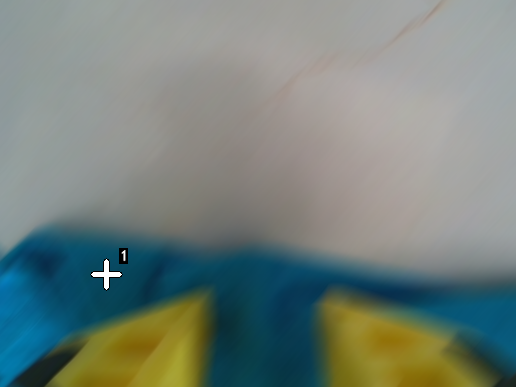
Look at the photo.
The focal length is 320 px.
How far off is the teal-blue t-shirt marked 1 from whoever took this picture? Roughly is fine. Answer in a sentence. It's about 9 cm away.
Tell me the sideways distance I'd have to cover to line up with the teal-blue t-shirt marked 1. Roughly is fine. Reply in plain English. 4 cm to the left to line up with the teal-blue t-shirt marked 1.
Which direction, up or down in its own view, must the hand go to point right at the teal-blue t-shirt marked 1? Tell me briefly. Up, in the image.
